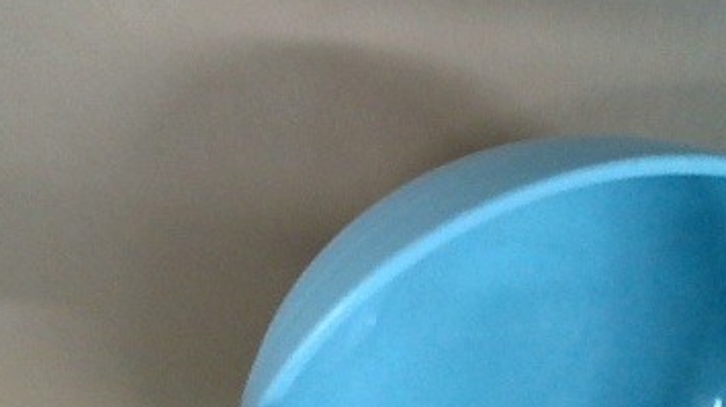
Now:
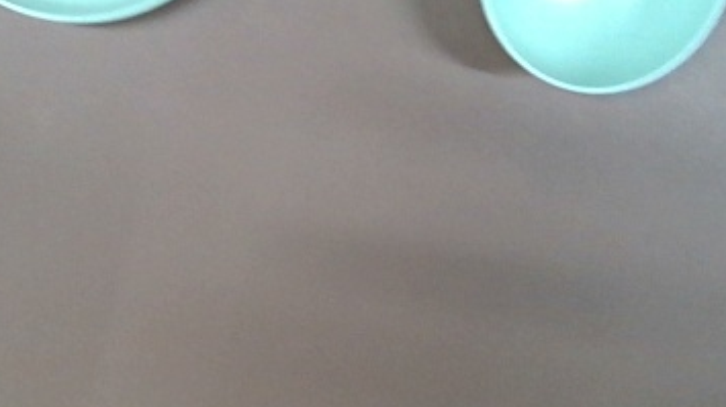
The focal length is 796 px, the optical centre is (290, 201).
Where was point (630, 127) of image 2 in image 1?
out of view
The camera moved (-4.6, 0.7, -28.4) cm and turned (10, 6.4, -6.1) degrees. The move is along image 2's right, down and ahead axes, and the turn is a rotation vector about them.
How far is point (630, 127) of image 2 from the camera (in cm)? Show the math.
Same point in image 1: out of view, so can't triangulate
Estimated depth ≈ 48.9 cm
